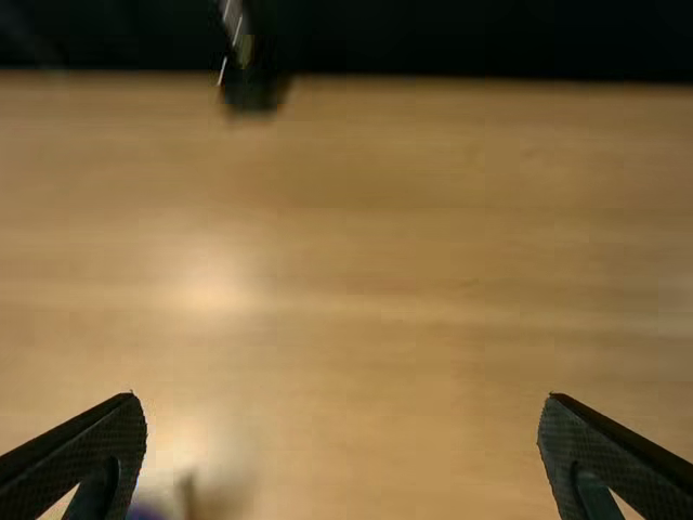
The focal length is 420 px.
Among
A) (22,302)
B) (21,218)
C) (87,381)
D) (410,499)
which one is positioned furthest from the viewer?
(21,218)

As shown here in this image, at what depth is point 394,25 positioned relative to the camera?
43.1 centimetres

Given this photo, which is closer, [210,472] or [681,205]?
[210,472]

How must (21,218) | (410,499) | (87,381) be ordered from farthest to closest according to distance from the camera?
1. (21,218)
2. (87,381)
3. (410,499)

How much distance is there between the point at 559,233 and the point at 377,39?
270mm

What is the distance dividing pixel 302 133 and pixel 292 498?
0.327 m

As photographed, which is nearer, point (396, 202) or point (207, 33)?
point (396, 202)

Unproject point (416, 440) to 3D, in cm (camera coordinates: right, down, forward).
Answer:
(5.9, 13.7, 32.1)

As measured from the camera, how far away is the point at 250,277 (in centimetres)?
37.6

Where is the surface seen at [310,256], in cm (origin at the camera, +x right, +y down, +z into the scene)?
(-2.6, -0.5, 37.9)

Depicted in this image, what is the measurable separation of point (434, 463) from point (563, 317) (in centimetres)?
15.7

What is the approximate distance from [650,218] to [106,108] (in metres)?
0.552

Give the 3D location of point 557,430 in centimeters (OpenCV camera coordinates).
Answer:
(4.5, 3.5, 8.6)

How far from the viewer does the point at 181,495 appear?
0.320 metres

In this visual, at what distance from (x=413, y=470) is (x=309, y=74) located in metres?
0.397

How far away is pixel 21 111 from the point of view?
1.525 ft

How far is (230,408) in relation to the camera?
1.115 feet

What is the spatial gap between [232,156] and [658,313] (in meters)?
0.405

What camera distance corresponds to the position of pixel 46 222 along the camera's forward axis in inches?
16.29

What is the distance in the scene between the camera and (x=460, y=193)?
388 mm

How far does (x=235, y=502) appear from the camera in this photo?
31.6cm

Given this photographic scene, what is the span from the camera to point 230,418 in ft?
1.106

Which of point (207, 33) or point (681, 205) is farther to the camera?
point (207, 33)
